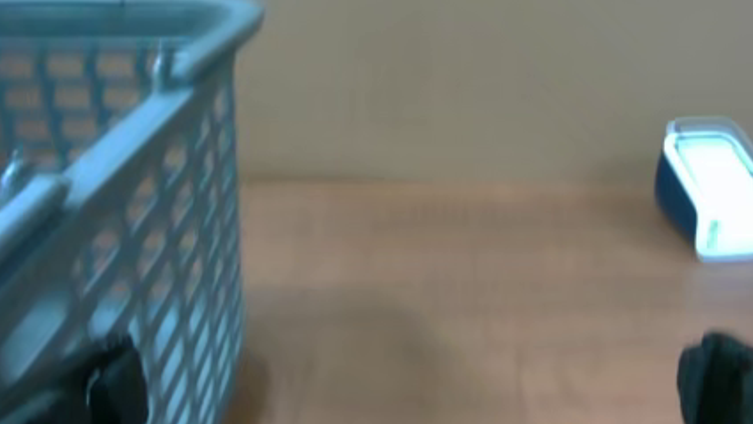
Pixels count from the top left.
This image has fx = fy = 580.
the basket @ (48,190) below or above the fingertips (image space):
above
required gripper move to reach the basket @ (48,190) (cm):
left: 9.3, then up: 0.1, then forward: 5.5
